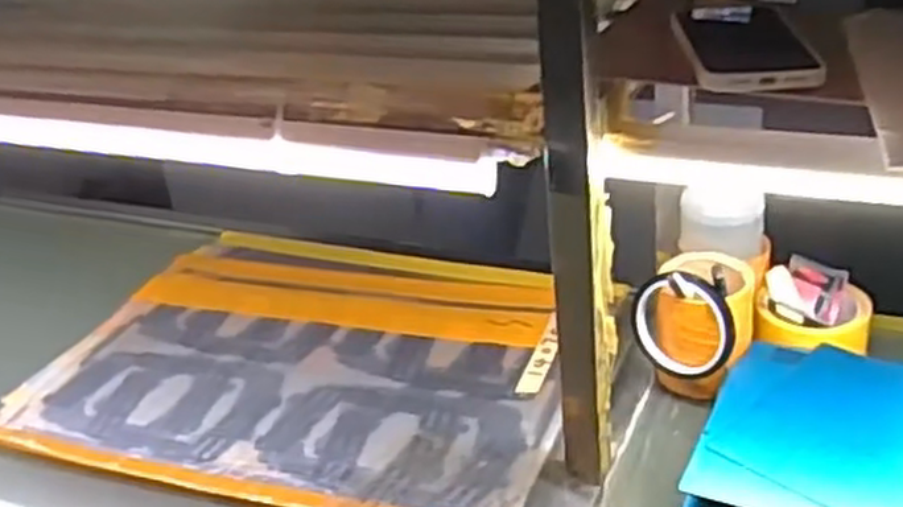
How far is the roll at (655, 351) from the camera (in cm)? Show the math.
Edges: (684, 271), (685, 379)
Actual size: about 9.0 cm
Size in pixels = sqrt((685 - 684)^2 + (379 - 271)^2) = 108 px
Focal length: about 970 px
Depth = focal length * actual size / size in pixels = 970 * 9.0 / 108 = 80.8 cm
